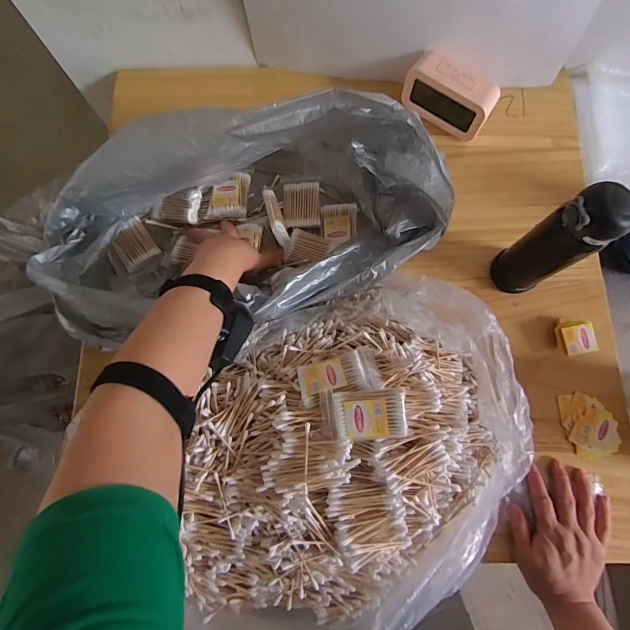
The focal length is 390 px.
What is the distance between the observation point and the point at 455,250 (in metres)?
0.589

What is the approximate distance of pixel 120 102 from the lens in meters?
0.648

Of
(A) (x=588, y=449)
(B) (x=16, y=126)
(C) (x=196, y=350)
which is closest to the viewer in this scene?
(C) (x=196, y=350)

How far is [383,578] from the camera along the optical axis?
42.3 centimetres

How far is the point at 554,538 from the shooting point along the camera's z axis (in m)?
0.475

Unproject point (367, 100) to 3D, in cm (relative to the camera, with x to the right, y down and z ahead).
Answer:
(6.2, -25.2, 45.3)

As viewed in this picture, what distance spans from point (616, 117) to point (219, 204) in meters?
0.704

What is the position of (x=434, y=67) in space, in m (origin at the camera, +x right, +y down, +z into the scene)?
(0.178, -0.368, 0.572)

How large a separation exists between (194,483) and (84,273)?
286 mm

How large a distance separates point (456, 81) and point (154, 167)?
44.7 centimetres

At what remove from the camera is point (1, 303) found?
3.098 ft

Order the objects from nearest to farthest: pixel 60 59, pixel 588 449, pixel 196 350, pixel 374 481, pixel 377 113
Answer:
pixel 196 350, pixel 374 481, pixel 377 113, pixel 588 449, pixel 60 59

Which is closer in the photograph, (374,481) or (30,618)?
(30,618)

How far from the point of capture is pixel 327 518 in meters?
0.414

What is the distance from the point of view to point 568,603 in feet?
1.492

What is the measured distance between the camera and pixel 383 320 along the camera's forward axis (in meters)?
0.500

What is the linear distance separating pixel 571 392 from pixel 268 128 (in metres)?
0.542

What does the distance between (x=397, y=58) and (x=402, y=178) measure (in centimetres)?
26.8

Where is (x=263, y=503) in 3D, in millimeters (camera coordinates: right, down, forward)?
(-55, 203, 418)

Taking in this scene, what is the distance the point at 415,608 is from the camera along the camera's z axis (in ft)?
1.335

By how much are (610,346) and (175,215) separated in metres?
0.666

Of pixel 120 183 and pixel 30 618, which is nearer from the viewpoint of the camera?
pixel 30 618

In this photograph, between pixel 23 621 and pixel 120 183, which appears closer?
pixel 23 621
